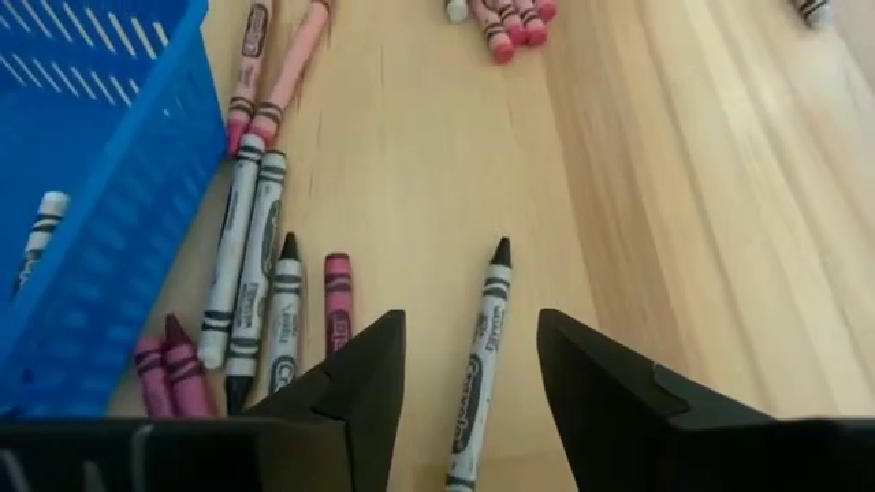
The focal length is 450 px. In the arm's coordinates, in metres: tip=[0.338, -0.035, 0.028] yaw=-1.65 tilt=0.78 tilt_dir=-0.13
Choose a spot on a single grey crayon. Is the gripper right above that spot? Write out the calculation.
Single grey crayon: at (481, 335)
Spot straight below the gripper: (460, 354)
Error right in the image ≈ 0.007 m
Error up in the image ≈ 0.005 m
Image right, in the arm's axes = (cos(yaw), sin(yaw)) = (cos(-1.65), sin(-1.65)) = (-0.079, -0.997)
Image up, in the arm's axes = (-sin(yaw), cos(yaw)) = (0.997, -0.079)
Move = error right · image right + error up · image up = 0.007 · (-0.079, -0.997) + 0.005 · (0.997, -0.079) = (0.004, -0.007) m
Target = tip + move = (0.338, -0.035) + (0.004, -0.007) = (0.342, -0.042) m
Distance to move = √(0.004² + (-0.007)²) = 0.008 m
Lined up (within 0.02 m)? 0.008 < 0.02, so yes
